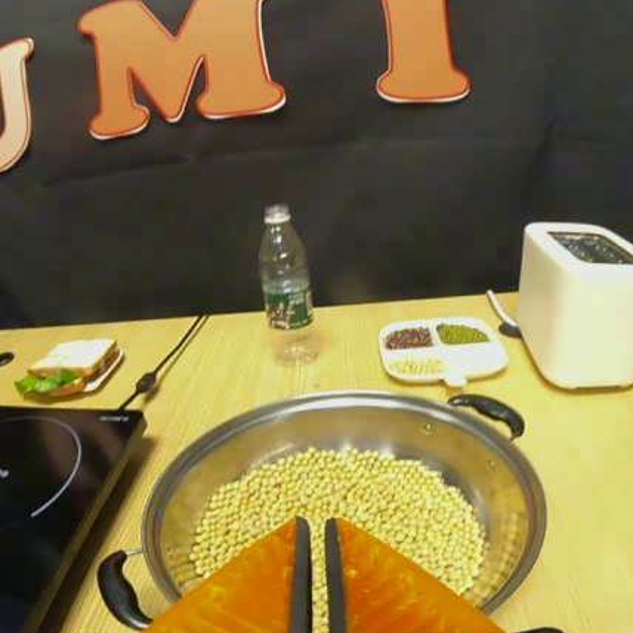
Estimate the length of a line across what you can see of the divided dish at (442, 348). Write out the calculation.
True span ~ 16.1 cm
Edge pixels: (379, 351), (505, 351)
Apparent span = 505 - 379 = 126 px
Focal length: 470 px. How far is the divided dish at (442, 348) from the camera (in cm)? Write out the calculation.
Depth = focal length * true span / apparent span = 470 * 16.1 / 126 = 60.1 cm
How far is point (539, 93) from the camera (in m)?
0.682
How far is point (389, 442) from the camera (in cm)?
39.7
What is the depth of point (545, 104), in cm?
68.8
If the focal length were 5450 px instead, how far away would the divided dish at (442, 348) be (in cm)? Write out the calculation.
Depth = focal length * true span / apparent span = 5450 * 16.1 / 126 = 696.4 cm
